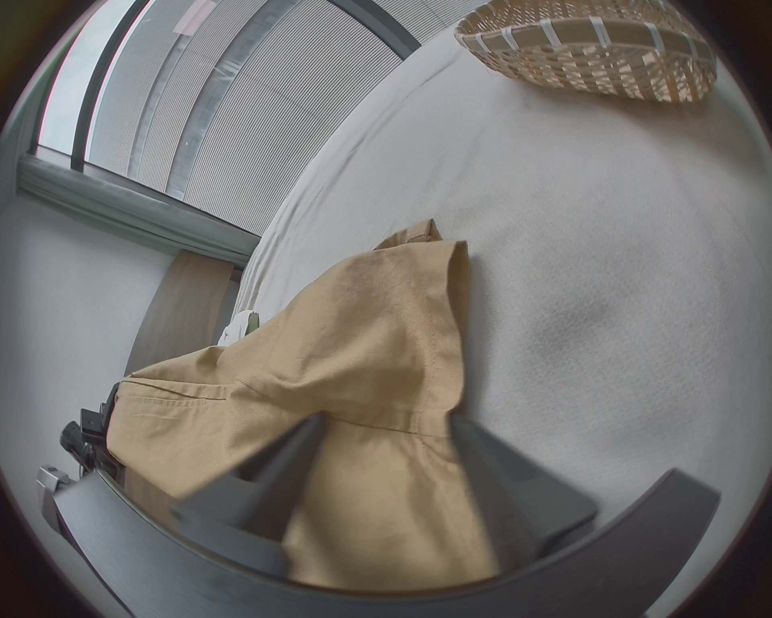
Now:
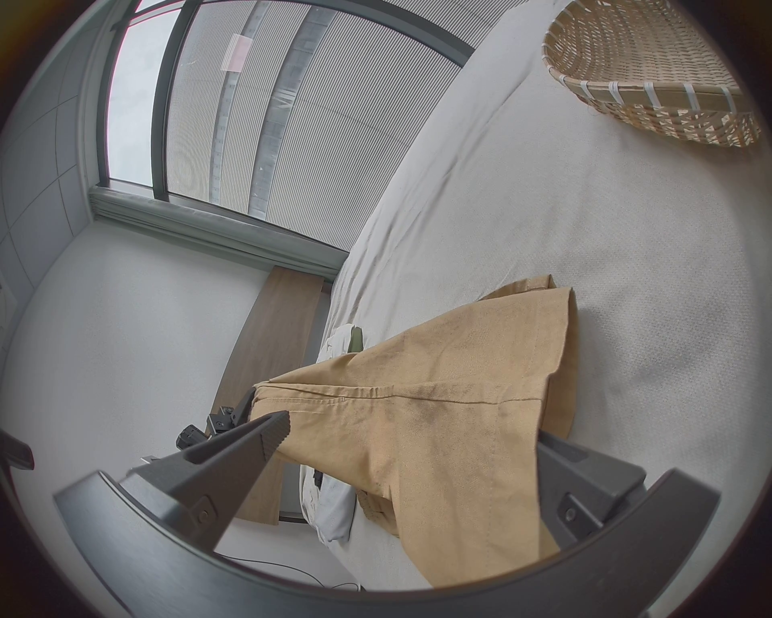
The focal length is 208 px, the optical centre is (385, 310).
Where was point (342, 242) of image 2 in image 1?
[256, 227]
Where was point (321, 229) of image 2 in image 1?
[234, 211]
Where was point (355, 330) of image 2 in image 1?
[252, 316]
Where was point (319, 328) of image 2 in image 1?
[226, 320]
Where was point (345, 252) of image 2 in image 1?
[257, 237]
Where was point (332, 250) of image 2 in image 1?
[244, 234]
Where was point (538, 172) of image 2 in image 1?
[431, 138]
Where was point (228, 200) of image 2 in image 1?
[147, 176]
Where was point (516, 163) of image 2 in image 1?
[414, 134]
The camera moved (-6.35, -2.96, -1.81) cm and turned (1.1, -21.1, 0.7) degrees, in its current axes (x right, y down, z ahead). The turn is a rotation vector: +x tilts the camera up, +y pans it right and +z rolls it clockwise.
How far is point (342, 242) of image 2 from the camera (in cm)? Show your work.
Match in image 1: (256, 227)
Lens distortion: too large to triangulate
Depth by eye ≈ 142.4 cm
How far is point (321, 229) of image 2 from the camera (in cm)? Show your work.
Match in image 1: (234, 211)
Lens distortion: too large to triangulate
Depth by eye ≈ 135.2 cm
